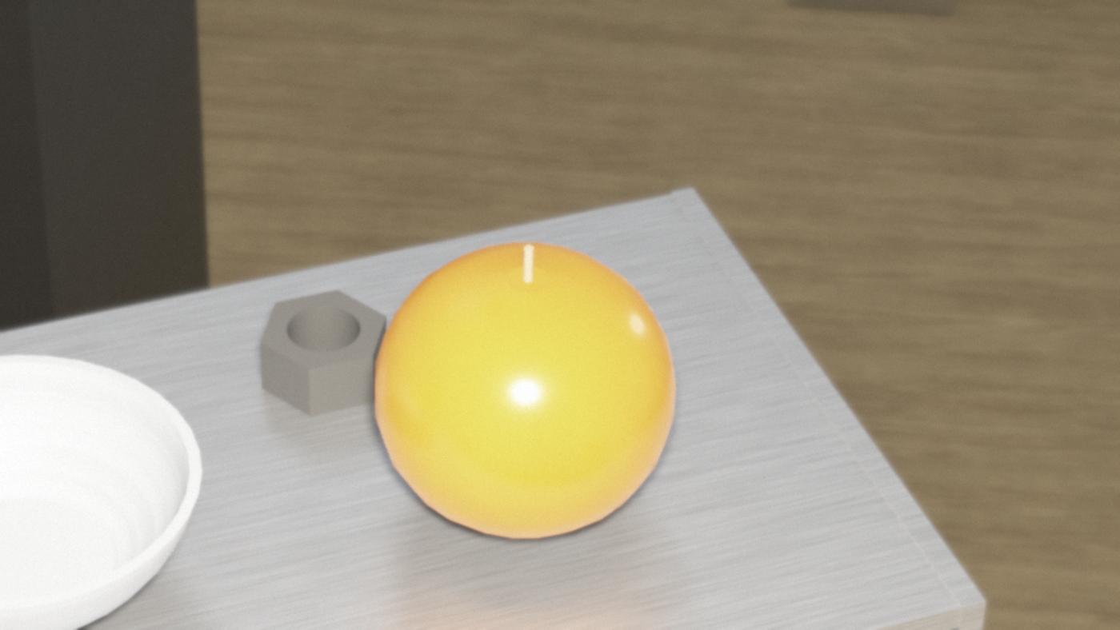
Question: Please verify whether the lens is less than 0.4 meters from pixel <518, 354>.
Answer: No

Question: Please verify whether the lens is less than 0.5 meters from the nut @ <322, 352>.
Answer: No

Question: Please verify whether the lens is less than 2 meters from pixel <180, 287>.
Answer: No

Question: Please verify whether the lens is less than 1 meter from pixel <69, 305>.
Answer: No

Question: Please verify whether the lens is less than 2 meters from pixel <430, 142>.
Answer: No

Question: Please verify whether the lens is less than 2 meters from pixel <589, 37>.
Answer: No

